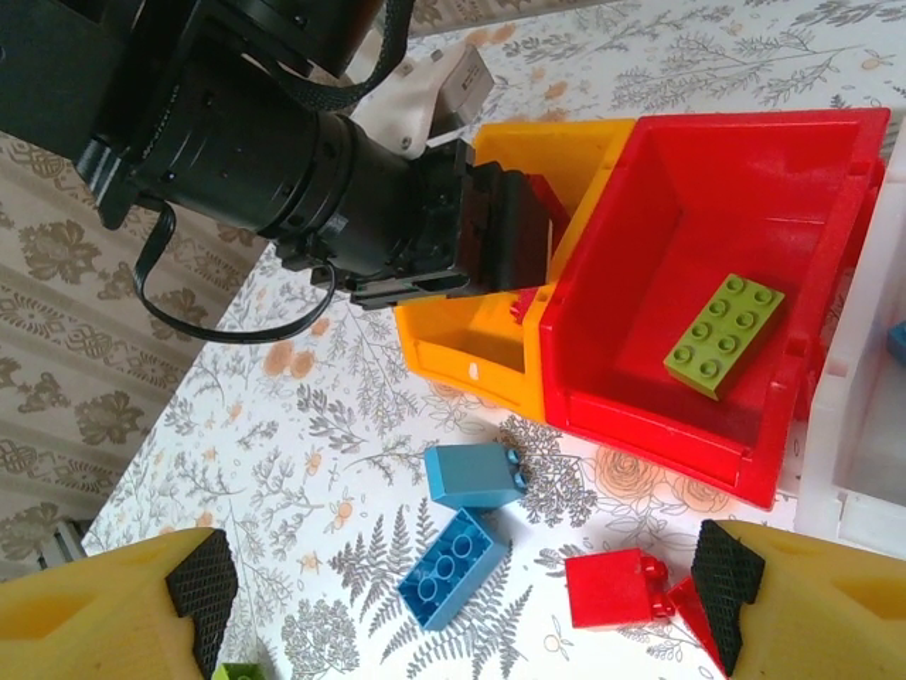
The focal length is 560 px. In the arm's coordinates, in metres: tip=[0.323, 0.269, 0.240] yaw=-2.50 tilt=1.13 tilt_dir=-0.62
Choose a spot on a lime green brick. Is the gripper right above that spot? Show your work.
Lime green brick: pixel (709, 350)
Going straight down, the gripper lands at: (720, 648)
Offset right in the picture ≈ 0.035 m
Offset up in the picture ≈ 0.136 m
Picture right, in the arm's axes = (cos(yaw), sin(yaw)) = (cos(-2.50), sin(-2.50)) = (-0.801, -0.598)
Picture up, in the arm's axes = (-sin(yaw), cos(yaw)) = (0.598, -0.801)
Move = offset right · picture right + offset up · picture up = 0.035 · (-0.801, -0.598) + 0.136 · (0.598, -0.801) = (0.053, -0.130) m
Goal = tip + move = (0.323, 0.269) + (0.053, -0.130) = (0.376, 0.139) m
Distance to move = √(0.053² + (-0.130)²) = 0.140 m
Lined up (within 0.02 m)? 0.140 ≥ 0.02, so no
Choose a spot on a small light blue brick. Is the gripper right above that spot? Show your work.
Small light blue brick: pixel (470, 475)
Going straight down, the gripper lands at: (720, 648)
Offset right in the picture ≈ -0.107 m
Offset up in the picture ≈ 0.094 m
Picture right, in the arm's axes = (cos(yaw), sin(yaw)) = (cos(-2.50), sin(-2.50)) = (-0.801, -0.598)
Picture up, in the arm's axes = (-sin(yaw), cos(yaw)) = (0.598, -0.801)
Move = offset right · picture right + offset up · picture up = -0.107 · (-0.801, -0.598) + 0.094 · (0.598, -0.801) = (0.142, -0.011) m
Goal = tip + move = (0.323, 0.269) + (0.142, -0.011) = (0.465, 0.258) m
Distance to move = √(0.142² + (-0.011)²) = 0.142 m
Lined up (within 0.02 m)? 0.142 ≥ 0.02, so no
